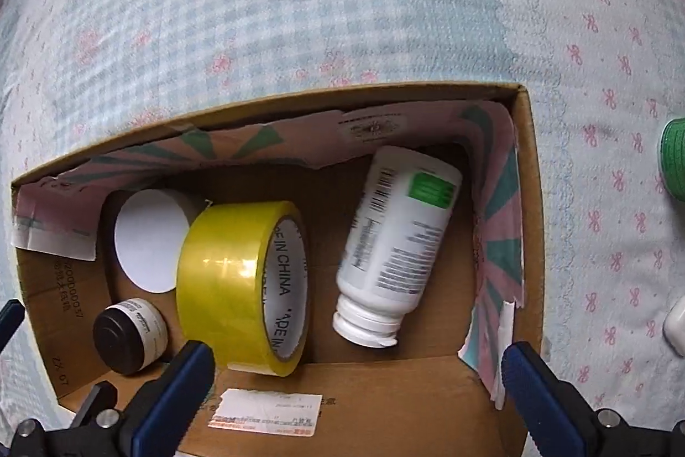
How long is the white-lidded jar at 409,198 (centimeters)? roughly 10.9 centimeters
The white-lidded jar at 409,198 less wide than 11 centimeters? yes
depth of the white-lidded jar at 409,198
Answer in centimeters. roughly 16.4 centimeters
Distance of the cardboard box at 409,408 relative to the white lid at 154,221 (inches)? roughly 7.7 inches
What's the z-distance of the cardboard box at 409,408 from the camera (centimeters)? roughly 17.4 centimeters
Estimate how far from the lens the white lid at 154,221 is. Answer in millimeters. roughly 193 millimeters
